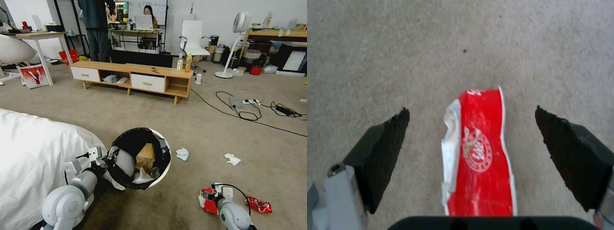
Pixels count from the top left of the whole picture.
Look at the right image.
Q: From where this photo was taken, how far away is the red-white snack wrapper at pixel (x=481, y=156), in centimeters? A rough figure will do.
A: The red-white snack wrapper at pixel (x=481, y=156) sits about 19 cm away.
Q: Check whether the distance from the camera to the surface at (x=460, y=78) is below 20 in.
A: yes
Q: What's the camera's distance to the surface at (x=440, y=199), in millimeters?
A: 205 mm, roughly.
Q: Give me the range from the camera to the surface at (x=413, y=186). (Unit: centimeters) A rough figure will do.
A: Depth: 21 cm.
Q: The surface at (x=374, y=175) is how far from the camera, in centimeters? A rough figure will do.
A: I'd say 8 cm.
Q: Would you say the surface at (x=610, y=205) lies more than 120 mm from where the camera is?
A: no
